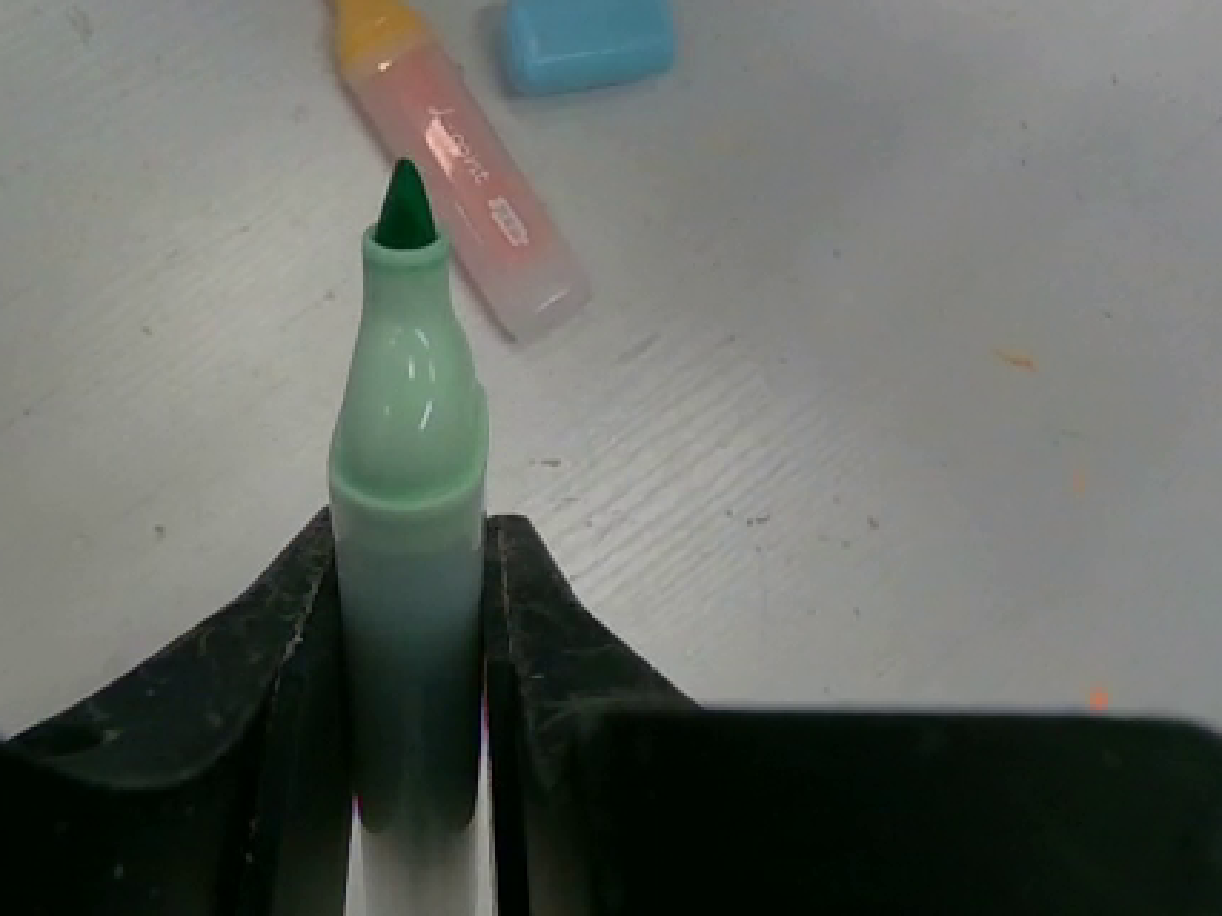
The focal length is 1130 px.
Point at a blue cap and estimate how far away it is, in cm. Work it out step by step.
Location: (582, 35)
Opposite edges: (500, 48), (671, 26)
Size in pixels = √((671 − 500)² + (48 − 26)²) = 172 px
Actual size ≈ 4.2 cm
Distance = focal length × actual size ÷ size in pixels = 1130 × 4.2 ÷ 172 = 27.6 cm
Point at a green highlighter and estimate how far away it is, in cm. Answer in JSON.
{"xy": [410, 450], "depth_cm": 9.9}
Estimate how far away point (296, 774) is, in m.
0.065
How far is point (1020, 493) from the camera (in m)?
0.307
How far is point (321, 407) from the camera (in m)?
0.266
